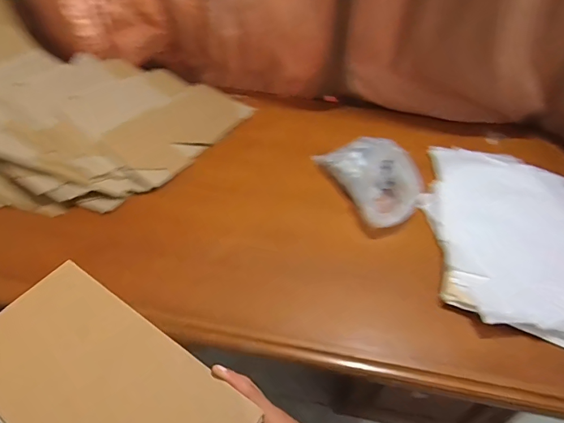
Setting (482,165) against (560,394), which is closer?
(560,394)

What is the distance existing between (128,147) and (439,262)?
0.748 m

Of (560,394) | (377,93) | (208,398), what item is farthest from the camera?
(377,93)

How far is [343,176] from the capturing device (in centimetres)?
95.8

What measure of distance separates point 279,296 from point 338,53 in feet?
2.305

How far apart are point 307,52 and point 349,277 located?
2.076ft

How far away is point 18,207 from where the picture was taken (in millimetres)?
882

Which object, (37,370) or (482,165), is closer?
(37,370)

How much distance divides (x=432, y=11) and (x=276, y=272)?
0.803 metres

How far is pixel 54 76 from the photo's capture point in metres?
1.052

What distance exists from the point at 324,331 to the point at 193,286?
0.258 meters

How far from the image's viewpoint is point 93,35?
1.219 m

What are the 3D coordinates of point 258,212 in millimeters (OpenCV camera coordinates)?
(-49, 3, 853)

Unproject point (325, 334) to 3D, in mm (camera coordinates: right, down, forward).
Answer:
(78, 220, 744)

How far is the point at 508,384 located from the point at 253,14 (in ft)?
3.199

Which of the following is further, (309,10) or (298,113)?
(298,113)

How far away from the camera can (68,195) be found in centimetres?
89.6

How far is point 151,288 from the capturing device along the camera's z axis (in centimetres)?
78.1

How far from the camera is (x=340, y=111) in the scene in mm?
1172

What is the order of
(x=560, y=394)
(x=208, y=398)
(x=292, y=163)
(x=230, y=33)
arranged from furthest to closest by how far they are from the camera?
1. (x=230, y=33)
2. (x=292, y=163)
3. (x=560, y=394)
4. (x=208, y=398)

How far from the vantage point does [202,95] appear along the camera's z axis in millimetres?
1129

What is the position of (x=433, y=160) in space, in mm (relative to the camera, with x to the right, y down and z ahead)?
(394, -133, 1090)

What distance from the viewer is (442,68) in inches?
45.75
